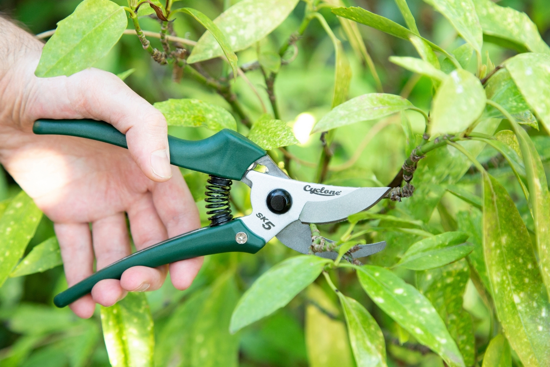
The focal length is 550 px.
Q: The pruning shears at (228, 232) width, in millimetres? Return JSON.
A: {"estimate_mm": 69}
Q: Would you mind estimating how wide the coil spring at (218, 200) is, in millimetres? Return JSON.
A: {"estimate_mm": 14}
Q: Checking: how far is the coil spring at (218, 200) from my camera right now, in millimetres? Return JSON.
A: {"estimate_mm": 329}
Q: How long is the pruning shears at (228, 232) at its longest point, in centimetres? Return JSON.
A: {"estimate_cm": 20.4}
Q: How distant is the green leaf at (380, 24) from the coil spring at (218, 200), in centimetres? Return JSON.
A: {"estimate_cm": 13.6}
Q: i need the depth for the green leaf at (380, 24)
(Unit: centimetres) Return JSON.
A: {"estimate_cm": 28.1}
